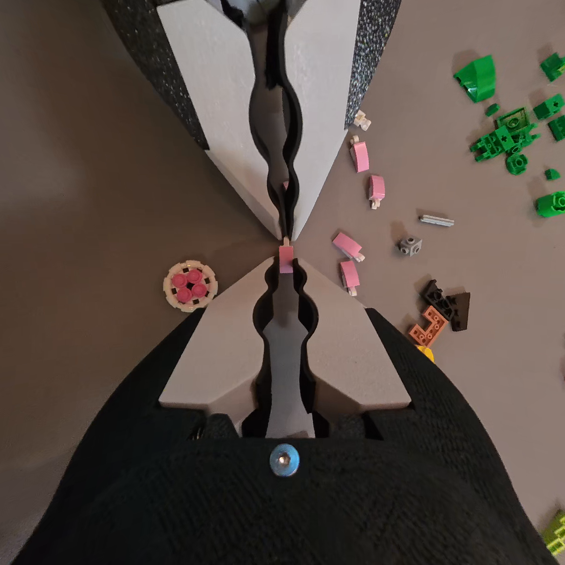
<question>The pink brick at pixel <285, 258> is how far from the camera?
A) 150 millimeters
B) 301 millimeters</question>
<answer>A</answer>
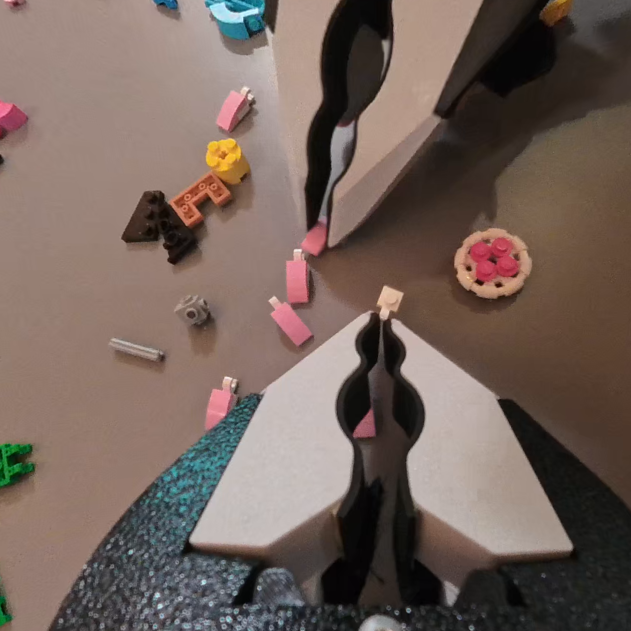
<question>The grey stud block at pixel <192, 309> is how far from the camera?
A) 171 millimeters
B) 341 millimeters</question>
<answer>A</answer>
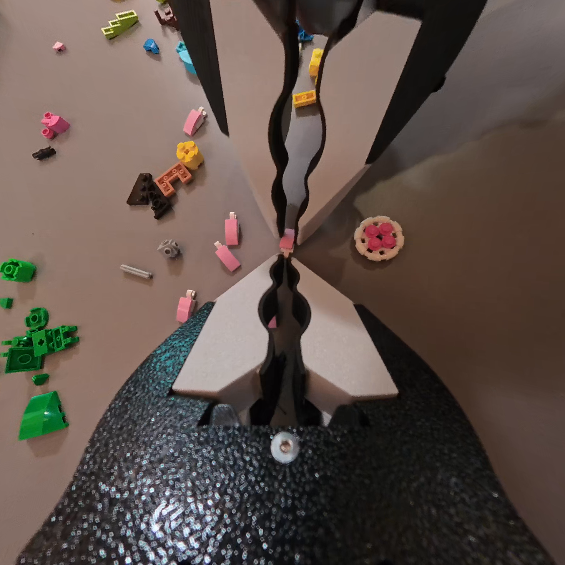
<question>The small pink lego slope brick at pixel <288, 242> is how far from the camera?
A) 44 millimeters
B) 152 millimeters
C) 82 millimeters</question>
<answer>B</answer>
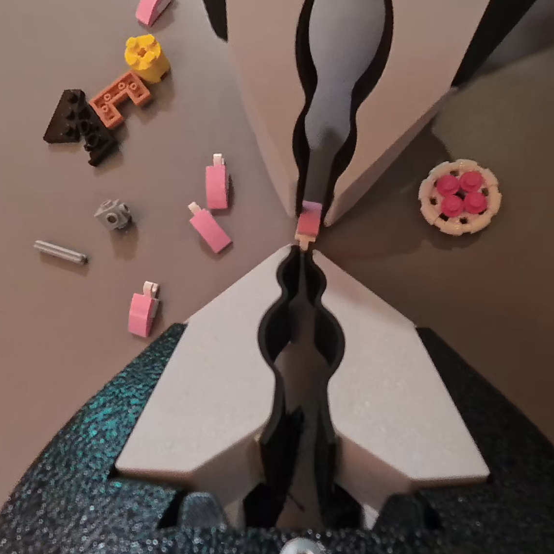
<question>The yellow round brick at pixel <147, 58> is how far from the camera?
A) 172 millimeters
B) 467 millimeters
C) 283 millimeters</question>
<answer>A</answer>
